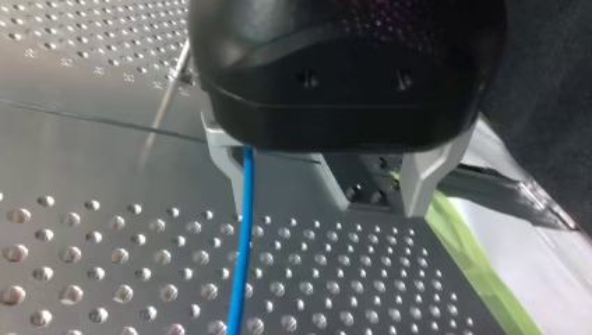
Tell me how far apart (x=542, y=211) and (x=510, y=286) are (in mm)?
276

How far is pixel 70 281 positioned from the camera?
0.176 metres

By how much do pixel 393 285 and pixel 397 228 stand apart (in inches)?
2.65

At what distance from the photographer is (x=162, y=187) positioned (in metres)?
0.242

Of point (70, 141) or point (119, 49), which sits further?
point (119, 49)

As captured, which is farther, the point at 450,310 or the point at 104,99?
the point at 450,310

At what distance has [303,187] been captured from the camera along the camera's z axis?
1.034 ft

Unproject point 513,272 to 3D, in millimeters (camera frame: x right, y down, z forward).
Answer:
(195, 85, 391)

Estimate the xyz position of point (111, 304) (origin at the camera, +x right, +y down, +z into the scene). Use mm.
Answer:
(-79, 52, 178)

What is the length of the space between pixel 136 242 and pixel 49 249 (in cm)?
3.9

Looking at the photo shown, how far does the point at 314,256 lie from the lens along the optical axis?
0.267m

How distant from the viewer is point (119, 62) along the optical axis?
311 mm

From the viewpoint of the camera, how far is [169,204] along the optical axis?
23.5cm

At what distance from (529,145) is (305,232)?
54.7 cm

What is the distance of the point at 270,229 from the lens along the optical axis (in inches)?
10.36

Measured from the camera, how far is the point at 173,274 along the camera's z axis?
204 millimetres

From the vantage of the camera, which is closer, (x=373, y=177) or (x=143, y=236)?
(x=143, y=236)

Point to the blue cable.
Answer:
(243, 231)
